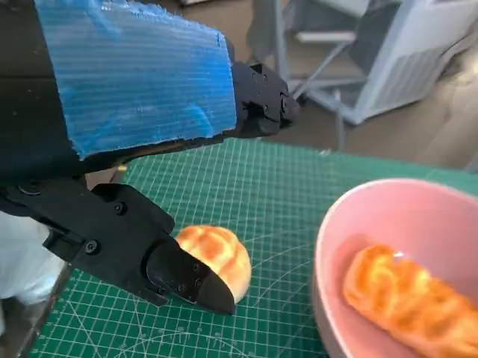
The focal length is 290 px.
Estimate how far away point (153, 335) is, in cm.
24.4
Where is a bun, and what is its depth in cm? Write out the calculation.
Position in the image: (220, 250)
Edges: (193, 225), (249, 283)
Size in pixels = sqrt((249 - 193)^2 + (283 - 225)^2) = 81 px
Real size: about 7.2 cm
Depth = focal length * real size / size in pixels = 290 * 7.2 / 81 = 25.8 cm
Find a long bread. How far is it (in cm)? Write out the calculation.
Position in the image: (407, 298)
Edges: (395, 338), (436, 277)
Size in pixels = sqrt((436 - 395)^2 + (338 - 277)^2) = 73 px
Real size: about 5.8 cm
Depth = focal length * real size / size in pixels = 290 * 5.8 / 73 = 23.0 cm
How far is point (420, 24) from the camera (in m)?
1.047
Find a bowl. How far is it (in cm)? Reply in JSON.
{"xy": [388, 217], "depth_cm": 26.9}
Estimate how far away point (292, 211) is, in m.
0.349
